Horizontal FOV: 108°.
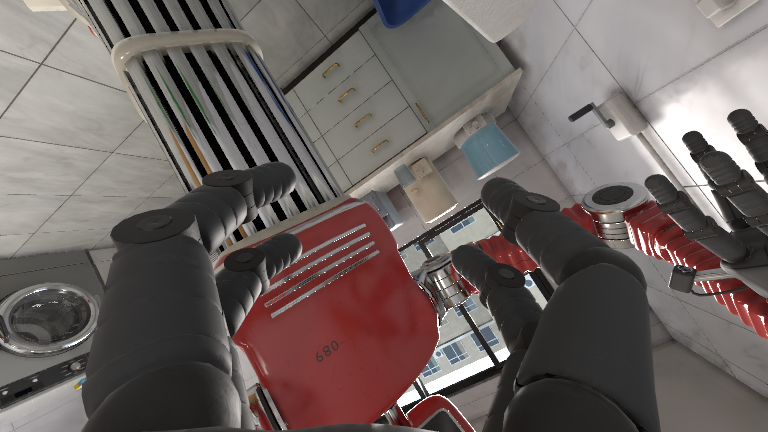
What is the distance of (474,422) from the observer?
6.507 ft

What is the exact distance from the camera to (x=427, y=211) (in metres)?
1.686

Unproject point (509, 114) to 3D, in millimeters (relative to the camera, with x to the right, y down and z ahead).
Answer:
(826, -668, 1870)

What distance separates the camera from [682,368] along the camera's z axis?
1.487 meters

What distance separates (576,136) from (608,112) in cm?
41.9

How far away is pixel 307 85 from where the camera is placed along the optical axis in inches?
63.57

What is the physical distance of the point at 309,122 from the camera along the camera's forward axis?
63.81 inches

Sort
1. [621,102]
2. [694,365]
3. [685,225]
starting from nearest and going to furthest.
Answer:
[685,225] < [621,102] < [694,365]

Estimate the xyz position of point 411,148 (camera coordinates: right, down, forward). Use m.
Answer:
(0.141, -0.346, 1.456)

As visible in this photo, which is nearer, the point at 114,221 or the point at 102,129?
the point at 102,129

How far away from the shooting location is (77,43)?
0.984 m

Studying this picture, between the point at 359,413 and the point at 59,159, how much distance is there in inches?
71.81

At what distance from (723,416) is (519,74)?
1.705 meters

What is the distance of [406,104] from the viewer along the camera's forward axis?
4.818 ft

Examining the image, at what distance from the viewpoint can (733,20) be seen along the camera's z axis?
20.60 inches

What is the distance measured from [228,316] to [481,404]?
2.408m

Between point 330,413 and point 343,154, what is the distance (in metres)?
1.318

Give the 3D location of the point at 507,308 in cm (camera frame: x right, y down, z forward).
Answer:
(4.7, 3.5, 10.9)

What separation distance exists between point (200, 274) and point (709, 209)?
1.276 m

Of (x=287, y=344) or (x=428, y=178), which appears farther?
(x=428, y=178)

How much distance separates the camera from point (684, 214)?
241mm

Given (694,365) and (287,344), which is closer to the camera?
(287,344)

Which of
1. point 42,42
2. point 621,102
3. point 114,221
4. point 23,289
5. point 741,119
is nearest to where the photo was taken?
point 741,119
